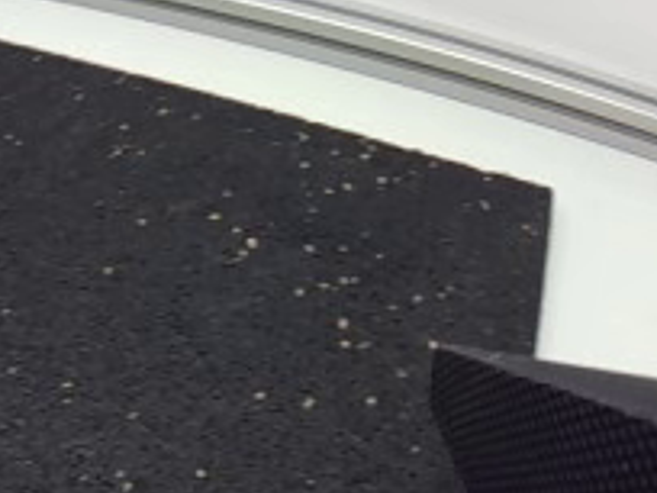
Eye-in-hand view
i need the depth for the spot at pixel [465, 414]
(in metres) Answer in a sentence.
That's 0.103 meters.

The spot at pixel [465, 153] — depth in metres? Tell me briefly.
Approximately 0.508 meters.

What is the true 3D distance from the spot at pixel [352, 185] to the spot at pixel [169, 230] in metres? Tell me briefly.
Roughly 0.118 meters in a straight line.

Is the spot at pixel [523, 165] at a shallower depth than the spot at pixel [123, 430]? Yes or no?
No.

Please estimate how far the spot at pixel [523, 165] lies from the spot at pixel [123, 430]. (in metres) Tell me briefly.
roughly 0.326 meters

